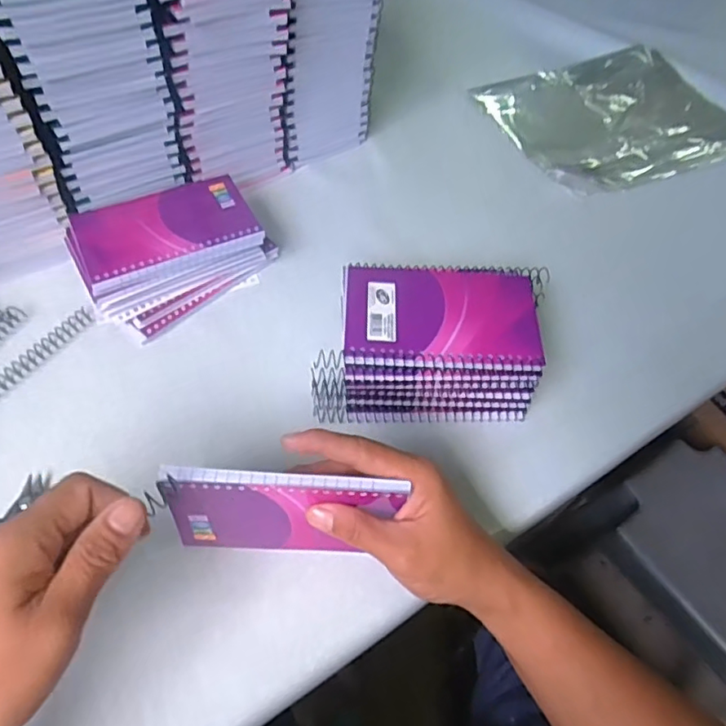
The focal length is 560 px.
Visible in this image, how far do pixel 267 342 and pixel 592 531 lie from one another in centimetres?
67.6

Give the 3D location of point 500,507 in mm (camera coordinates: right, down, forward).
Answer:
(91, 96, 374)

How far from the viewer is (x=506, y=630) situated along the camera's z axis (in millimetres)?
307

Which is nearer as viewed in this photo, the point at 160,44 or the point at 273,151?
the point at 160,44

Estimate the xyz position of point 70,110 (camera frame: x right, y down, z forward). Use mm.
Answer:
(-202, -175, 389)

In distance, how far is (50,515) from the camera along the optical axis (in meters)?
0.244

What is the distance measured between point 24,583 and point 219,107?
1.241ft

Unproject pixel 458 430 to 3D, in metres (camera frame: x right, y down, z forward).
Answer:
(0.068, 0.048, 0.401)

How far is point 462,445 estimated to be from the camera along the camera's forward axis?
0.396 meters

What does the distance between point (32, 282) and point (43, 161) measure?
0.099 metres

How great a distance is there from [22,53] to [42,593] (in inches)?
12.40

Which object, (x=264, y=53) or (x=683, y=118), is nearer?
(x=264, y=53)

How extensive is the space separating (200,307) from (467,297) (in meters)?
0.212

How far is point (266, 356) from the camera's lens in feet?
1.408

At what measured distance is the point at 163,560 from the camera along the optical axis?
340 mm

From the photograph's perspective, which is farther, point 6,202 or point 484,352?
point 6,202

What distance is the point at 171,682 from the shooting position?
30.7cm

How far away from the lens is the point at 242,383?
0.414 metres

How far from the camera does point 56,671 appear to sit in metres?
0.223

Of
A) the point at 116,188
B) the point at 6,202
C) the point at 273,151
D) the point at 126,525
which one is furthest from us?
the point at 273,151

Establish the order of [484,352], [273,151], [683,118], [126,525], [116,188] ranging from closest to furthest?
[126,525] < [484,352] < [116,188] < [273,151] < [683,118]

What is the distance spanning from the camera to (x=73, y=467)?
371mm

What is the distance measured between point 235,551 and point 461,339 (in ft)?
0.640
